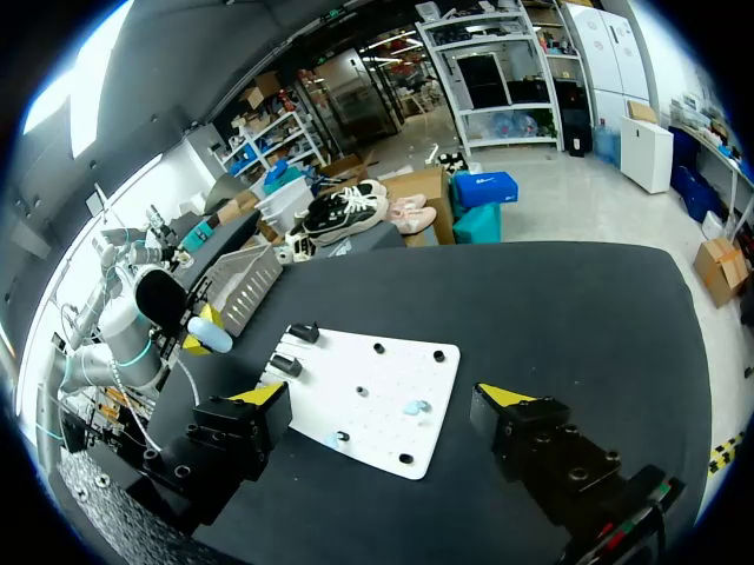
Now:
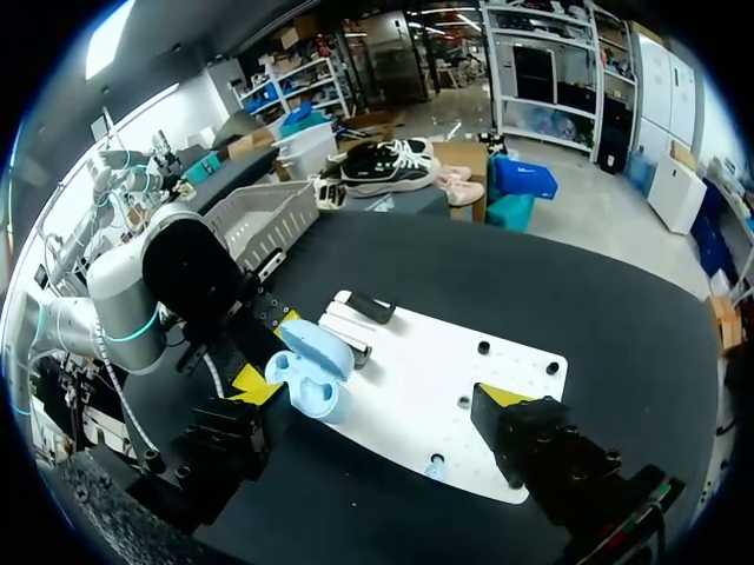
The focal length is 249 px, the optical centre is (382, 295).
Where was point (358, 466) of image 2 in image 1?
[298, 448]
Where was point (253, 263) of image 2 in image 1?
[235, 315]
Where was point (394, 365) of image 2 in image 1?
[320, 371]
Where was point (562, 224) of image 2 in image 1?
[537, 221]
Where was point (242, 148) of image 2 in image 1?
[229, 213]
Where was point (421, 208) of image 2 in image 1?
[373, 245]
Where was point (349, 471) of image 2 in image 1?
[293, 453]
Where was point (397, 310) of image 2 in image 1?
[322, 331]
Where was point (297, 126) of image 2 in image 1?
[277, 183]
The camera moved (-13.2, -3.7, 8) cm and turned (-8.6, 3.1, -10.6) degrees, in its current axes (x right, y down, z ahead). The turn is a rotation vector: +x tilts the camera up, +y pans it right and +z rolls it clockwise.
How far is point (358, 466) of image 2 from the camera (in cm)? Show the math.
In image 1: (298, 448)
Lens distortion: too large to triangulate
Depth by eye ≈ 20.5 cm
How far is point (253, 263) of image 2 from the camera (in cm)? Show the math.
In image 1: (235, 315)
Lens distortion: too large to triangulate
Depth by eye ≈ 38.0 cm
